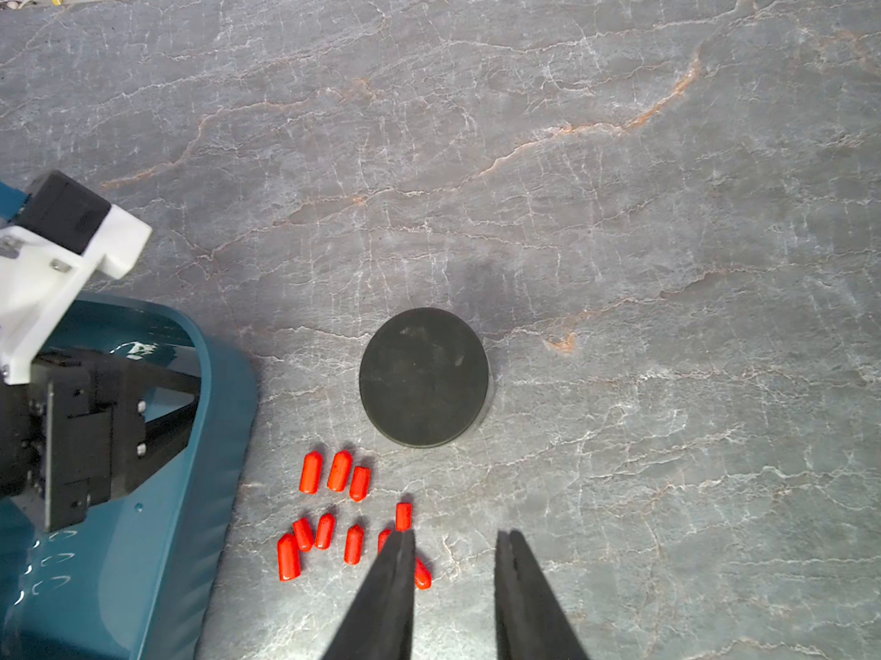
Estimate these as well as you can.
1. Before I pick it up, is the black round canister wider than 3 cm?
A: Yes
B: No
A
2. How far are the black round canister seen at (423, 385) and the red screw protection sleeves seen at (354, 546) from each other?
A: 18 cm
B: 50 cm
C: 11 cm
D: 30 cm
C
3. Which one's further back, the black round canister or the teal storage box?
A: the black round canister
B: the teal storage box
B
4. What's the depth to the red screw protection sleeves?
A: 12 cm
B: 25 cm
B
